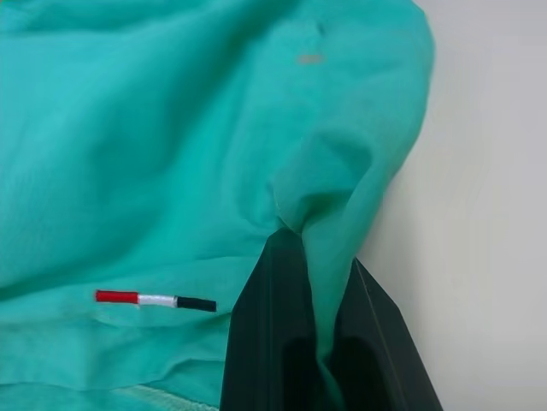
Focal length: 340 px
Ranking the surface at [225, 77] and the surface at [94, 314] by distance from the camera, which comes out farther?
The surface at [225, 77]
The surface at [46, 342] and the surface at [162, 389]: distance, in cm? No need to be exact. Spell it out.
Four centimetres
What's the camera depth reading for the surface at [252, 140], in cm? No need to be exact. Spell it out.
Eleven centimetres
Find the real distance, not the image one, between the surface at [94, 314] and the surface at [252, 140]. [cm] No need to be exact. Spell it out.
Seven centimetres
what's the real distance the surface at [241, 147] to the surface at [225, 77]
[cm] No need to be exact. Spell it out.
Three centimetres
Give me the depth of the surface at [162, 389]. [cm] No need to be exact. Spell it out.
Nine centimetres
